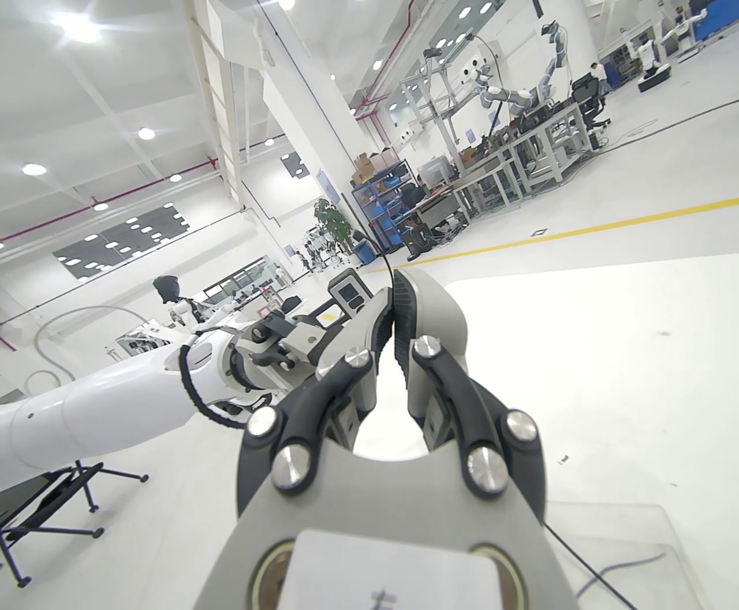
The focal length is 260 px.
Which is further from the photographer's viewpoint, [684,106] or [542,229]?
[684,106]

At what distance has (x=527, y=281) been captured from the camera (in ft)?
1.873

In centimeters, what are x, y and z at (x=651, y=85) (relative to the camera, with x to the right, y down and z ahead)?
(442.2, -339.6, 436.3)

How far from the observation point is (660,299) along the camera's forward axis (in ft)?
1.176

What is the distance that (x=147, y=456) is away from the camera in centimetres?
291.7

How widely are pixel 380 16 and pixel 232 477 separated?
7.042 metres

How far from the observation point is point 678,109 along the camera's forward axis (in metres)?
3.096

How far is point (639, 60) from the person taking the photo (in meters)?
4.529

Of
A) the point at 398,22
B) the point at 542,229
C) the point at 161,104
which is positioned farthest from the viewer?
the point at 398,22

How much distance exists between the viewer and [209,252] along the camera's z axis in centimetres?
600.4

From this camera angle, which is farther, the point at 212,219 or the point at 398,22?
the point at 212,219

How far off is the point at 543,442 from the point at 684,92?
224.54 inches

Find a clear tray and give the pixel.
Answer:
(634, 537)

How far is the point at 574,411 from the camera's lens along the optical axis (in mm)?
296

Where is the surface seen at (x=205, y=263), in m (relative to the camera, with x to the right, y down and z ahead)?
(-4.312, -0.505, 5.955)

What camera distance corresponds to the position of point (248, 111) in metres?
5.099

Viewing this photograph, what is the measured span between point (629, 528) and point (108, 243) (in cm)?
808.1

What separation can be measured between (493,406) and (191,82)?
6.577 meters
